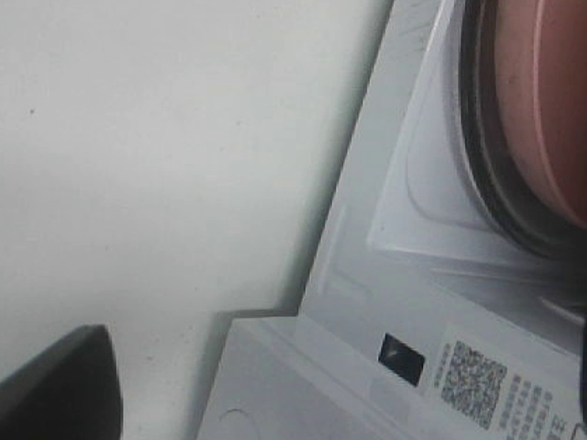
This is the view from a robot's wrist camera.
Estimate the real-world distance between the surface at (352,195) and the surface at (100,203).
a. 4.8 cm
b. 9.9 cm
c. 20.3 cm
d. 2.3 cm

b

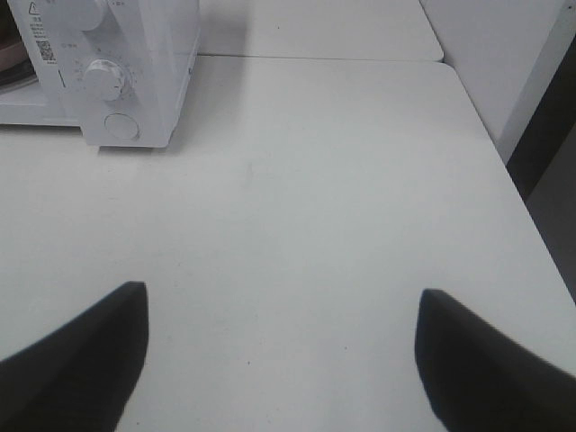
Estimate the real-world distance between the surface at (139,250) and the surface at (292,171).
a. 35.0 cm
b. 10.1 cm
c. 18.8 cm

c

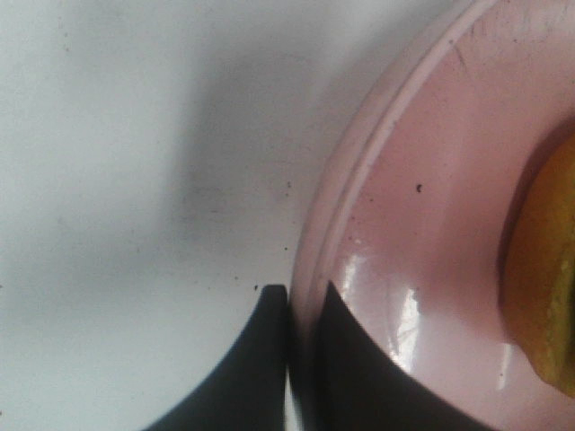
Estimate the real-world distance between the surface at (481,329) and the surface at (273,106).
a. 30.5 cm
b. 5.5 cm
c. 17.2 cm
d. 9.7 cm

d

